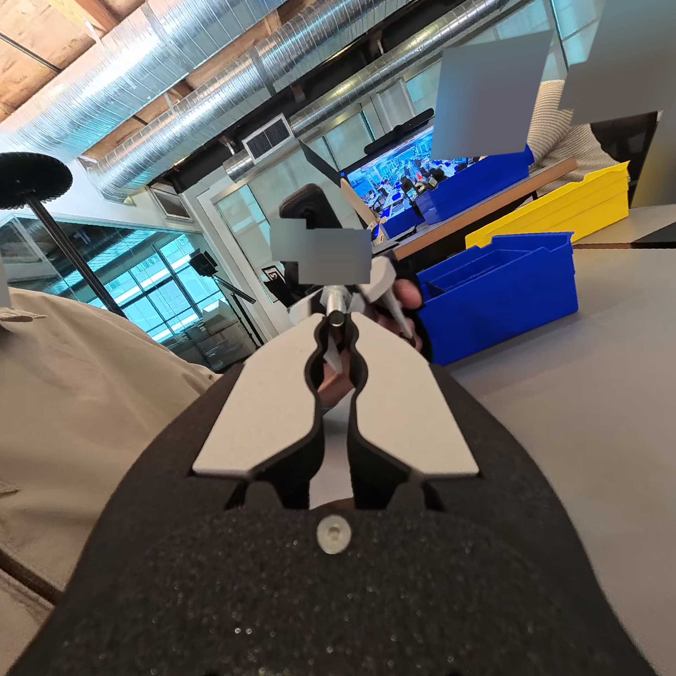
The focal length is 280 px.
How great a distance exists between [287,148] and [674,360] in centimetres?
533.5

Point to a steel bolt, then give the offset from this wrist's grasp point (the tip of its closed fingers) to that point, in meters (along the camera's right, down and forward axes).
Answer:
(335,307), offset (-0.001, -0.005, -0.006)

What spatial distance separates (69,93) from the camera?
216.5 centimetres

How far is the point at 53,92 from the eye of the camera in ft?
7.104

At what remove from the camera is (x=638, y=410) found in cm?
21.5

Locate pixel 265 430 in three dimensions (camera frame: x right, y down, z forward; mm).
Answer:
(-18, 24, 72)

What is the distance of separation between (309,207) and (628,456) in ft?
0.992

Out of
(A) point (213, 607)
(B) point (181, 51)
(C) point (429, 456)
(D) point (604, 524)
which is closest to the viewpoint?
(A) point (213, 607)

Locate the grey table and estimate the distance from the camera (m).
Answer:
[548, 402], 0.263 m

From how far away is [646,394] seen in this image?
0.224 meters

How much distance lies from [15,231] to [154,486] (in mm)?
4353

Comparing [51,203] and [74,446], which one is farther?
[51,203]

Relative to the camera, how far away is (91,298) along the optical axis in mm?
3740

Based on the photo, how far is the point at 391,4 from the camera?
2.686 m

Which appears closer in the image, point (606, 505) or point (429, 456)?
point (429, 456)

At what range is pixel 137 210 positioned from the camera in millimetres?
3555

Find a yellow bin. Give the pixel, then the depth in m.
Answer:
(548, 212), 0.568 m

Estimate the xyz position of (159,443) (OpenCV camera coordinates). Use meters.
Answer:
(-0.043, 0.025, 0.069)

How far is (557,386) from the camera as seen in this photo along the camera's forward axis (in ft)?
0.897

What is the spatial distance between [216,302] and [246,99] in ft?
9.461
